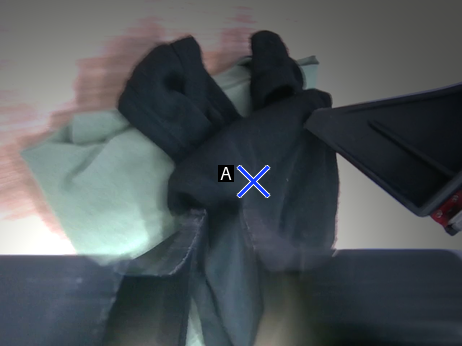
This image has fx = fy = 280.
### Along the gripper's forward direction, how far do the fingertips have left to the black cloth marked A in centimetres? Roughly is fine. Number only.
2

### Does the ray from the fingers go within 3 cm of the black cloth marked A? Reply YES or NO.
YES

